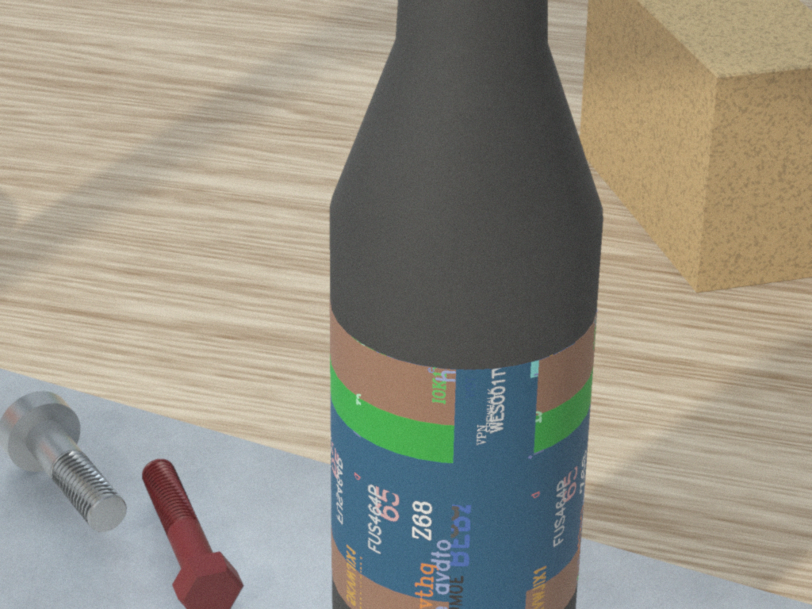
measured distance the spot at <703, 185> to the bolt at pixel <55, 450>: 25 cm
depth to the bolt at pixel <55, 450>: 57 cm
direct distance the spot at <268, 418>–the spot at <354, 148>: 22 cm
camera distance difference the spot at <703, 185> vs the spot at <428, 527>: 24 cm
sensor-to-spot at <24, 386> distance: 63 cm
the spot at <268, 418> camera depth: 63 cm
